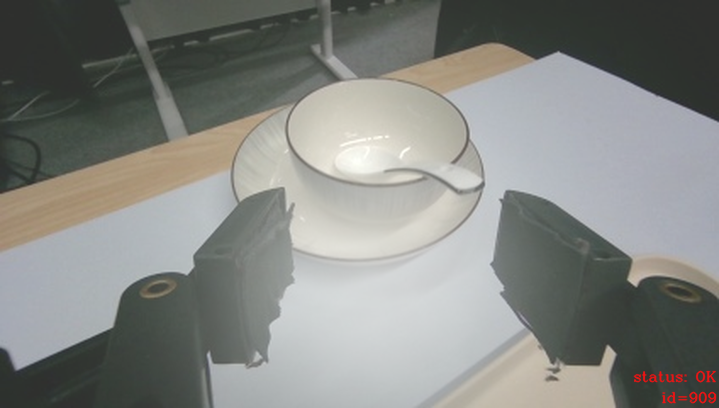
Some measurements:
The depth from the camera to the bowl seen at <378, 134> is 0.28 m.
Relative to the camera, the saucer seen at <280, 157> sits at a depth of 0.30 m.
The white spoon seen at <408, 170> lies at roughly 0.21 m from the camera.
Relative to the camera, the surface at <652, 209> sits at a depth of 0.28 m.
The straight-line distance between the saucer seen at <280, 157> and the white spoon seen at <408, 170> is 0.13 m.
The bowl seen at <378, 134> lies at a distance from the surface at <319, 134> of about 0.05 m.
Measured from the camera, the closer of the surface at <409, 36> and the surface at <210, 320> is the surface at <210, 320>.
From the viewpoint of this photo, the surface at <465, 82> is 0.45 m away.
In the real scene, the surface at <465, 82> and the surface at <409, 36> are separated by 1.77 m, point to point.
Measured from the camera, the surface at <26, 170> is 1.26 m away.
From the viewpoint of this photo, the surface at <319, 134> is 0.26 m away.
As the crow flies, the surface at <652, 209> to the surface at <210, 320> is 0.33 m.
